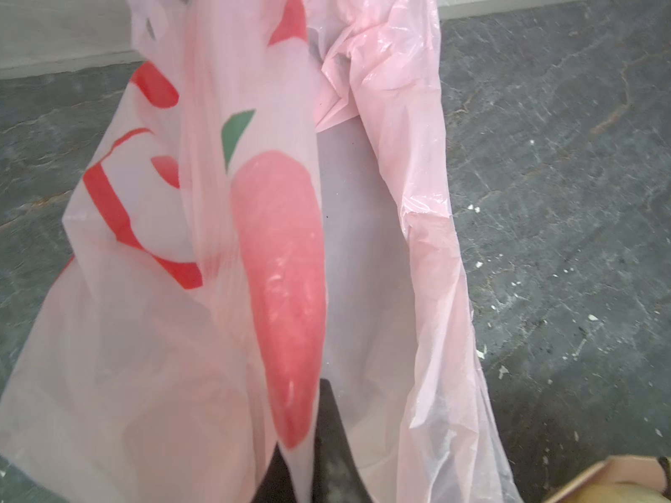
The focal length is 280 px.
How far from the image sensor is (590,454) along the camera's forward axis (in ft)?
0.903

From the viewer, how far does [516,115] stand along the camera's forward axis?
32.7 cm

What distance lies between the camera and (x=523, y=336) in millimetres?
281

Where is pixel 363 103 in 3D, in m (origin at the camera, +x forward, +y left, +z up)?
(0.251, -0.024, 0.125)

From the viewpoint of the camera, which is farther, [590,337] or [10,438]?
[590,337]

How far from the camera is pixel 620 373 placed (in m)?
0.296

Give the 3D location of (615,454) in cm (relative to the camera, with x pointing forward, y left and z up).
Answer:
(28.0, -24.9, -16.9)

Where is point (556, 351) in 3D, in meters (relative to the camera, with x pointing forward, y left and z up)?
(0.286, -0.206, -0.087)

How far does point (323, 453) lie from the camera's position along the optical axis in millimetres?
62

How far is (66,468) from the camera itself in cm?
18.8

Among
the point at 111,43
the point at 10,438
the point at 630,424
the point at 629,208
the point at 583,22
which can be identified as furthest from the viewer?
the point at 583,22

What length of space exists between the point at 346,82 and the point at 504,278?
0.231m

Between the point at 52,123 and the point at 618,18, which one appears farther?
the point at 618,18

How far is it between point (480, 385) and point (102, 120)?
1.313ft

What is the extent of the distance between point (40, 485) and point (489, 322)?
0.370 m

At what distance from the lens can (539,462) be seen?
0.866ft

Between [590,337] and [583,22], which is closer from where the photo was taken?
[590,337]

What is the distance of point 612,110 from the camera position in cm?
35.8

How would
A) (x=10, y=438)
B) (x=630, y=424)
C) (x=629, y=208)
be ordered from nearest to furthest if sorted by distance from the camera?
(x=10, y=438) < (x=630, y=424) < (x=629, y=208)

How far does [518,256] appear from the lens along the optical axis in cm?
29.5

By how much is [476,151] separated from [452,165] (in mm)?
34

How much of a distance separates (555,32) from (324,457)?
50.5cm
